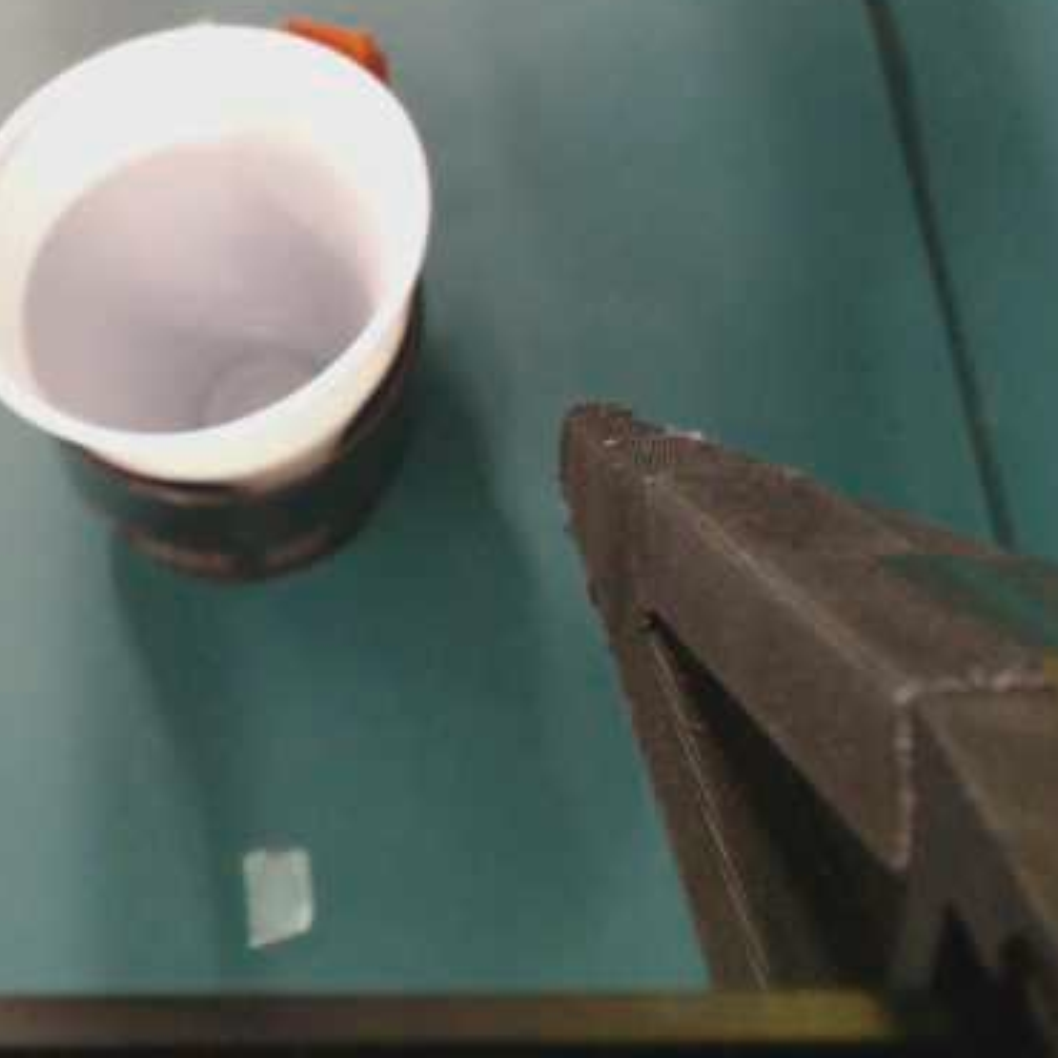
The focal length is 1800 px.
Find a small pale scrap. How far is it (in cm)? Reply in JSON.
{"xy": [281, 902], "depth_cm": 33.9}
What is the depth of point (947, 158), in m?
0.391
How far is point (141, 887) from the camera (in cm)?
34.1
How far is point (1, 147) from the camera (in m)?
0.302
